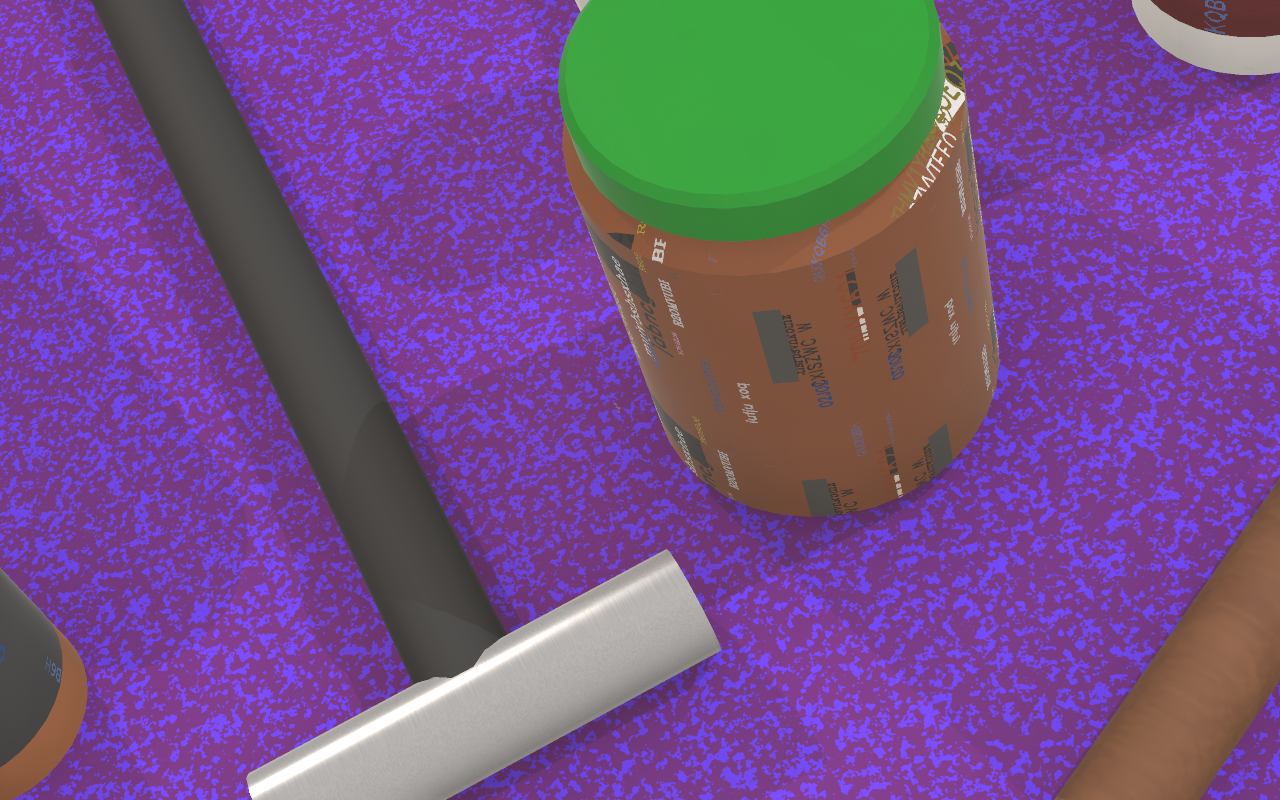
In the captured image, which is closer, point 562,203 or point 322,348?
point 322,348

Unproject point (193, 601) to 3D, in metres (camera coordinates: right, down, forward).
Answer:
(-0.114, 0.051, 0.558)

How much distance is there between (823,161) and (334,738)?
177mm

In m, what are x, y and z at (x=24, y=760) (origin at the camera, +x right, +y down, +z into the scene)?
(-0.149, 0.087, 0.530)

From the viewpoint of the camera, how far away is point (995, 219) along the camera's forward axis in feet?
1.869

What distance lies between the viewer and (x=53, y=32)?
0.683 meters

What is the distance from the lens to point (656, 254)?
0.450 meters

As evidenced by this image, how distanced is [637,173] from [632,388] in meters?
0.134

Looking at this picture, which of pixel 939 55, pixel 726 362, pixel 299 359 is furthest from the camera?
pixel 299 359

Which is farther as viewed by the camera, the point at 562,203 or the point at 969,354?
the point at 562,203

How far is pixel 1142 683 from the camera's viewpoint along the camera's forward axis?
18.51 inches

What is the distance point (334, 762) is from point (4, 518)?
0.144 metres

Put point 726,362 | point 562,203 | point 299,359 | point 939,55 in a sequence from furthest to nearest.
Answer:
point 562,203 > point 299,359 > point 726,362 > point 939,55

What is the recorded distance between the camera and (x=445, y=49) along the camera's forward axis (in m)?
0.644

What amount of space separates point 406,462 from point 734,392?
99 mm

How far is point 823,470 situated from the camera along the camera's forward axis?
0.508m

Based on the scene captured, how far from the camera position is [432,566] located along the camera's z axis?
51.9 centimetres

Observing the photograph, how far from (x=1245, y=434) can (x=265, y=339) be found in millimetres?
248

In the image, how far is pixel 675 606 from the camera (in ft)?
1.638

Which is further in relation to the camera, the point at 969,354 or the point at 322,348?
the point at 322,348

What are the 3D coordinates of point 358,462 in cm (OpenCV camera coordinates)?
(-6.9, 1.5, 53.9)

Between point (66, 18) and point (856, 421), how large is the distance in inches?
12.76

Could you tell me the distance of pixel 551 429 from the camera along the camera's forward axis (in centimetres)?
56.3
